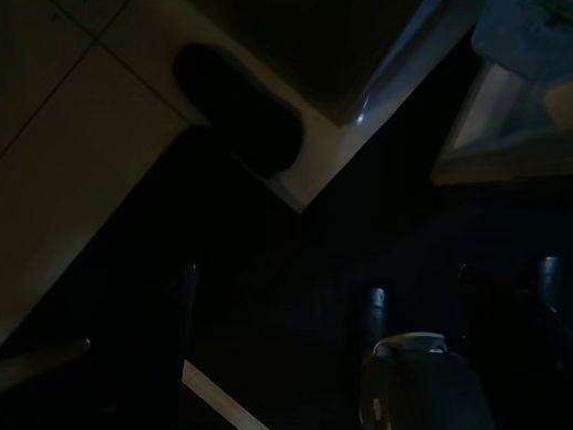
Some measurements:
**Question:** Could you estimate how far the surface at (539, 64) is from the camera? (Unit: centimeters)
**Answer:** 31.1

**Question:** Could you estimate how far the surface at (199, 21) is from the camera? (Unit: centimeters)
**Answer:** 65.4

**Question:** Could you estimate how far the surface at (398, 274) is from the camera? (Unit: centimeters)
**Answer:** 70.3

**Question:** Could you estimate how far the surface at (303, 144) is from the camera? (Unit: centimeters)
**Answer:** 68.4

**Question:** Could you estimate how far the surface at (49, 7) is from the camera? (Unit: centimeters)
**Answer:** 66.8

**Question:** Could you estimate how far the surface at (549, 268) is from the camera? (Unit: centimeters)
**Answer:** 67.6

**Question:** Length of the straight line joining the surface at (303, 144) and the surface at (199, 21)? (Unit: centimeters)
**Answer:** 23.0

